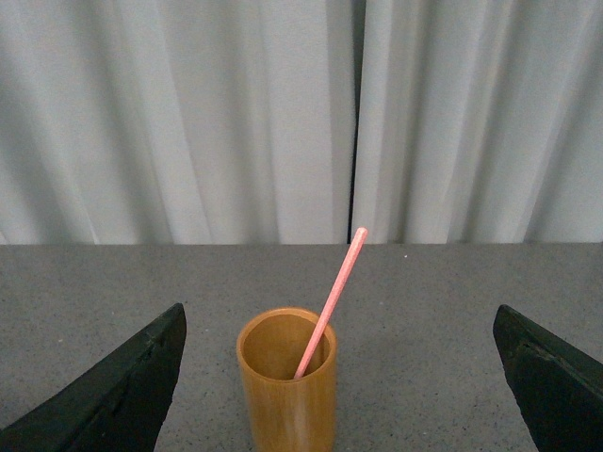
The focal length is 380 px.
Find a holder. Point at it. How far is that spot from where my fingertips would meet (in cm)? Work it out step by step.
Where the fingertips would meet: pixel (331, 314), depth: about 10.0 cm
Holder: pixel (286, 386), depth: about 27.2 cm
Forward = object depth - fingertip depth = 27.2 - 10.0 = 17.2 cm
Right of the fingertips: about -1.9 cm
Down from the fingertips: about 9.1 cm
Distance = sqrt(forward^2 + right^2 + down^2) = sqrt(17.2^2 + (-1.9)^2 + 9.1^2) = 19.6 cm
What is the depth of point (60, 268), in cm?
62.9
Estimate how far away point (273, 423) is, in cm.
29.9
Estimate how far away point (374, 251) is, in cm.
65.0
